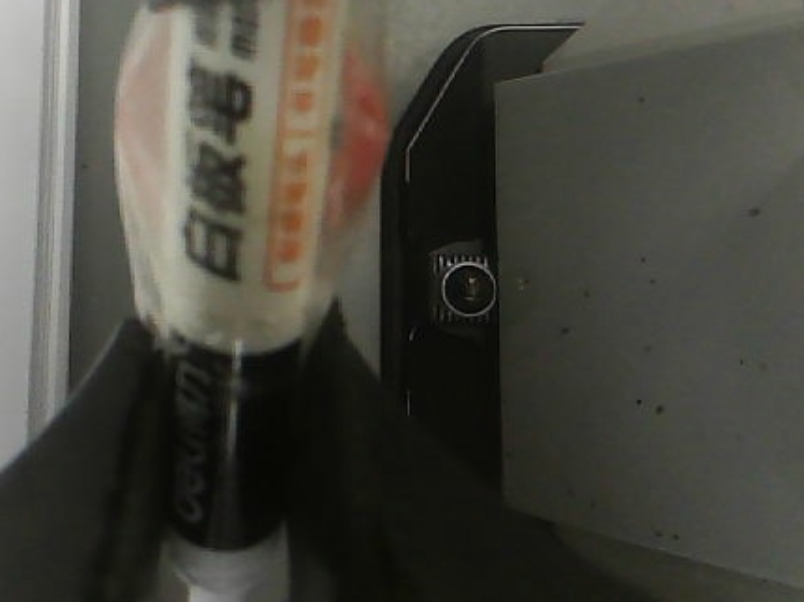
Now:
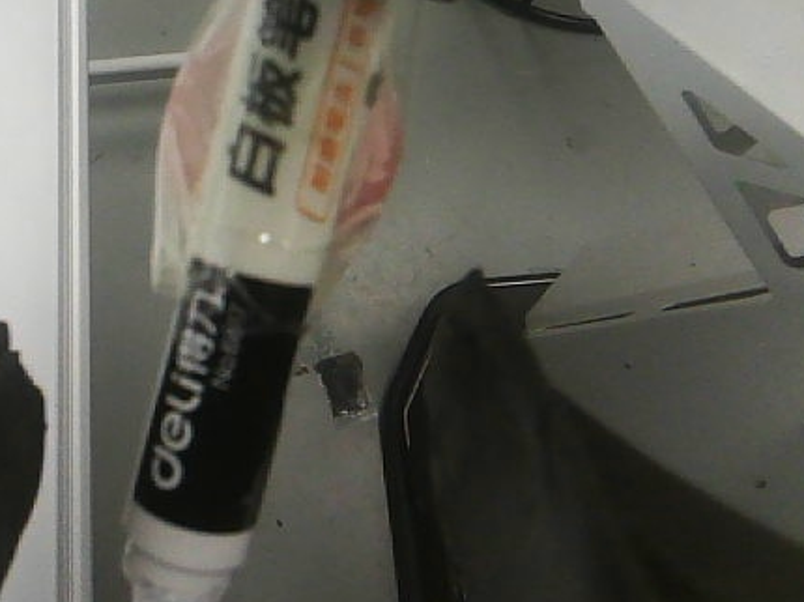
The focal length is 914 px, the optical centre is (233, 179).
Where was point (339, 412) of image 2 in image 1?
hidden
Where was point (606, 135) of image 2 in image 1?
out of view
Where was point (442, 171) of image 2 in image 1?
out of view
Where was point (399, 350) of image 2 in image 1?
[411, 93]
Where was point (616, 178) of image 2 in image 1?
out of view
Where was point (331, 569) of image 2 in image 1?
hidden
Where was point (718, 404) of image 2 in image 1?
[728, 135]
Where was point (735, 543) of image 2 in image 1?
on the gripper
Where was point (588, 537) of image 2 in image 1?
on the gripper
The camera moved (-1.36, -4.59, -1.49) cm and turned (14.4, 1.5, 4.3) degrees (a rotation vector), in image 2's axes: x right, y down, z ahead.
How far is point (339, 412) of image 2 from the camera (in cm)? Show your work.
Match in image 1: hidden, so can't triangulate
Estimated depth ≈ 106.5 cm
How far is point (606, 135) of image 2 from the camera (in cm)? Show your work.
Match in image 1: out of view, so can't triangulate
Estimated depth ≈ 116.7 cm
